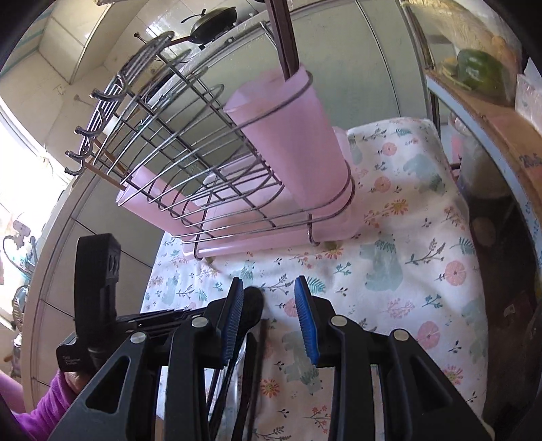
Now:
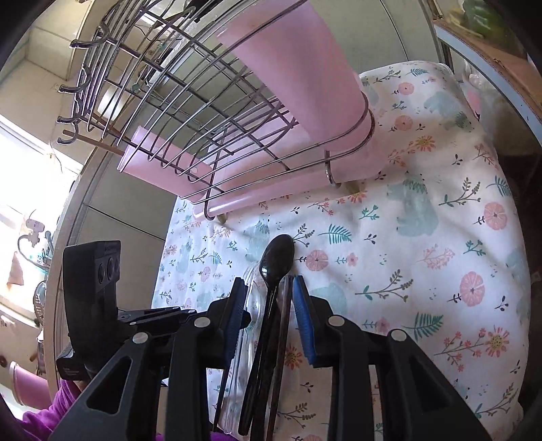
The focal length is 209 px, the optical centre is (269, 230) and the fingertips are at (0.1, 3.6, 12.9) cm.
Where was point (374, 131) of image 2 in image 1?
[353, 198]
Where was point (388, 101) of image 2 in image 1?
[371, 161]
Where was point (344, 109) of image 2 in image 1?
[328, 181]
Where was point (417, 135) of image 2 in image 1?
[393, 198]
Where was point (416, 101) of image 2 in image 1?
[397, 162]
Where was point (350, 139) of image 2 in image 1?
[331, 207]
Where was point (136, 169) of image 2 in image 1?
[133, 205]
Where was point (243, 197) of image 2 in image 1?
[231, 245]
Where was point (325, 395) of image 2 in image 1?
[299, 420]
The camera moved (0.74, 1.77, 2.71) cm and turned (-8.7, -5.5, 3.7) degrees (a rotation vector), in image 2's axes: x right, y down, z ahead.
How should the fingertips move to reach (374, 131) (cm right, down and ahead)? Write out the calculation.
Same point in image 1: (353, 198)
Lens distortion: too large to triangulate
Depth ≈ 14.0 cm
Right of the camera ≈ 8.5 cm
Down from the camera ≈ -8.0 cm
Offset = (right, down, depth) - fingertips = (8.5, -8.0, 14.0) - (0.1, 3.6, 12.9) = (8.4, -11.6, 1.1) cm
Between the fingers? no
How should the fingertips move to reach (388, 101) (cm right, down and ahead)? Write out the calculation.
Same point in image 1: (371, 161)
Lens distortion: too large to triangulate
Depth ≈ 17.6 cm
Right of the camera ≈ 13.6 cm
Down from the camera ≈ -14.8 cm
Offset = (right, down, depth) - fingertips = (13.6, -14.8, 17.6) - (0.1, 3.6, 12.9) = (13.5, -18.4, 4.7) cm
Between the fingers? no
